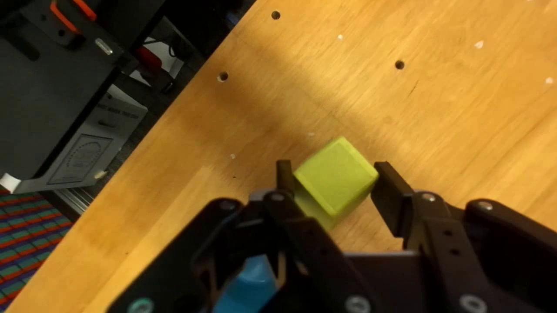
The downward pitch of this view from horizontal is 85 deg.
